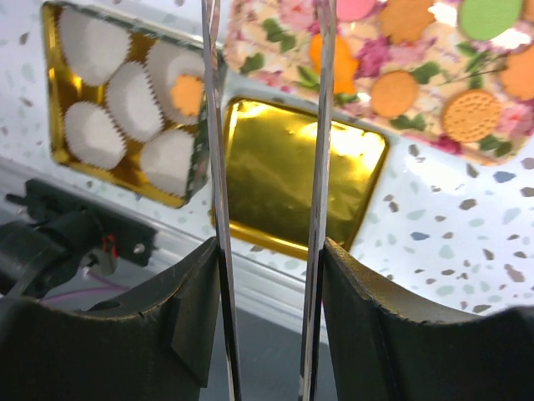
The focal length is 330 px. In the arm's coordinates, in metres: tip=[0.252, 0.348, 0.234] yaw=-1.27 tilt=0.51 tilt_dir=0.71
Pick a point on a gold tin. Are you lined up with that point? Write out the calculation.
Gold tin: pixel (269, 141)
Going straight down, the gripper lands at: (318, 139)
Offset right in the picture: about -0.053 m
Offset up in the picture: about -0.005 m
Picture right, in the arm's axes = (cos(yaw), sin(yaw)) = (cos(-1.27), sin(-1.27)) = (0.296, -0.955)
Picture up, in the arm's axes = (-sin(yaw), cos(yaw)) = (0.955, 0.296)
Move = offset right * picture right + offset up * picture up = -0.053 * (0.296, -0.955) + (-0.005) * (0.955, 0.296) = (-0.020, 0.049) m
New position = tip + move = (0.252, 0.348) + (-0.020, 0.049) = (0.232, 0.397) m
Distance to move = sqrt((-0.020)^2 + 0.049^2) = 0.053 m
Lined up (within 0.02 m)? 0.053 >= 0.02, so no
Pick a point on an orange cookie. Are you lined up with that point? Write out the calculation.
Orange cookie: pixel (470, 117)
Going straight down, the gripper lands at: (318, 139)
Offset right in the picture: about 0.139 m
Offset up in the picture: about 0.031 m
Picture right, in the arm's axes = (cos(yaw), sin(yaw)) = (cos(-1.27), sin(-1.27)) = (0.296, -0.955)
Picture up, in the arm's axes = (-sin(yaw), cos(yaw)) = (0.955, 0.296)
Move = offset right * picture right + offset up * picture up = 0.139 * (0.296, -0.955) + 0.031 * (0.955, 0.296) = (0.071, -0.124) m
New position = tip + move = (0.252, 0.348) + (0.071, -0.124) = (0.323, 0.224) m
Distance to move = sqrt(0.071^2 + (-0.124)^2) = 0.143 m
Lined up (within 0.02 m)? 0.143 >= 0.02, so no
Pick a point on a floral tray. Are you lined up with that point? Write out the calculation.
Floral tray: pixel (269, 35)
Going straight down, the gripper lands at: (318, 139)
Offset right in the picture: about -0.051 m
Offset up in the picture: about 0.100 m
Picture right, in the arm's axes = (cos(yaw), sin(yaw)) = (cos(-1.27), sin(-1.27)) = (0.296, -0.955)
Picture up, in the arm's axes = (-sin(yaw), cos(yaw)) = (0.955, 0.296)
Move = offset right * picture right + offset up * picture up = -0.051 * (0.296, -0.955) + 0.100 * (0.955, 0.296) = (0.080, 0.078) m
New position = tip + move = (0.252, 0.348) + (0.080, 0.078) = (0.332, 0.426) m
Distance to move = sqrt(0.080^2 + 0.078^2) = 0.112 m
Lined up (within 0.02 m)? 0.112 >= 0.02, so no
